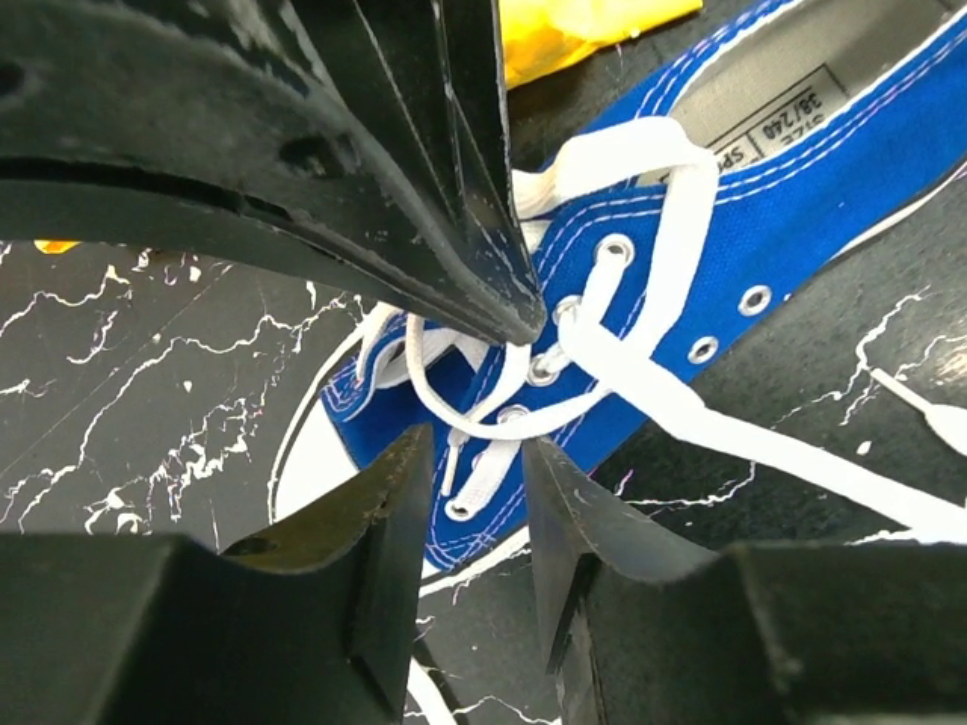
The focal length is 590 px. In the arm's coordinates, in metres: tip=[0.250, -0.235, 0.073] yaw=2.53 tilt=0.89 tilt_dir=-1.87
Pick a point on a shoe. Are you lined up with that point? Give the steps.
Shoe: at (760, 197)
Going straight down, the gripper lands at: (480, 443)
Offset right in the image: about 0.064 m
Offset up in the image: about 0.057 m
Image right, in the arm's axes = (cos(yaw), sin(yaw)) = (cos(2.53), sin(2.53)) = (-0.819, 0.574)
Image up, in the arm's axes = (-sin(yaw), cos(yaw)) = (-0.574, -0.819)
Move = offset right * image right + offset up * image up = 0.064 * (-0.819, 0.574) + 0.057 * (-0.574, -0.819) = (-0.085, -0.010) m
New position = tip + move = (0.250, -0.235) + (-0.085, -0.010) = (0.165, -0.245) m
Length of the move = sqrt((-0.085)^2 + (-0.010)^2) = 0.086 m
Lined up (within 0.02 m)? 0.086 >= 0.02, so no
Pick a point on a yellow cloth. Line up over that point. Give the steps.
Yellow cloth: at (549, 33)
Going straight down, the gripper lands at: (480, 443)
Offset right in the image: about 0.011 m
Offset up in the image: about 0.112 m
Image right, in the arm's axes = (cos(yaw), sin(yaw)) = (cos(2.53), sin(2.53)) = (-0.819, 0.574)
Image up, in the arm's axes = (-sin(yaw), cos(yaw)) = (-0.574, -0.819)
Move = offset right * image right + offset up * image up = 0.011 * (-0.819, 0.574) + 0.112 * (-0.574, -0.819) = (-0.073, -0.085) m
New position = tip + move = (0.250, -0.235) + (-0.073, -0.085) = (0.177, -0.320) m
Length of the move = sqrt((-0.073)^2 + (-0.085)^2) = 0.112 m
Already lined up (within 0.02 m)? 0.112 >= 0.02, so no
